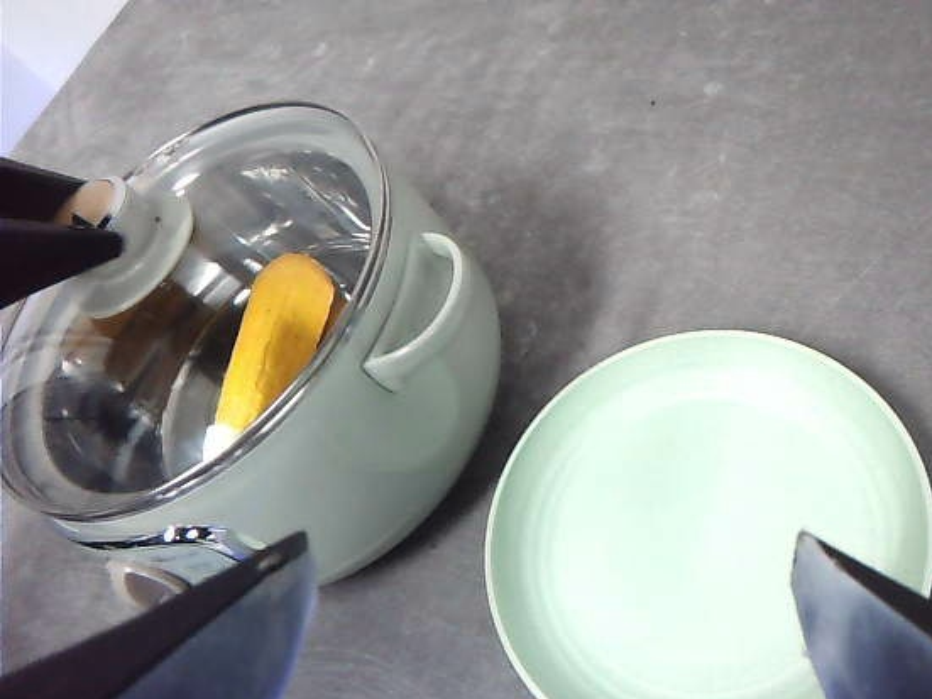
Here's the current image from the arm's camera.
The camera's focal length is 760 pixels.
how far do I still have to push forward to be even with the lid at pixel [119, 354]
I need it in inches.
roughly 12 inches
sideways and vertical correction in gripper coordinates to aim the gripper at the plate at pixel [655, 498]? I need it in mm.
right 50 millimeters; down 107 millimeters
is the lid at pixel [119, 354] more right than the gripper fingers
no
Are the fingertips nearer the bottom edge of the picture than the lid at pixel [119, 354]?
yes
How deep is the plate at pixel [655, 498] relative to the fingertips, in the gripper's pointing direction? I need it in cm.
roughly 22 centimeters
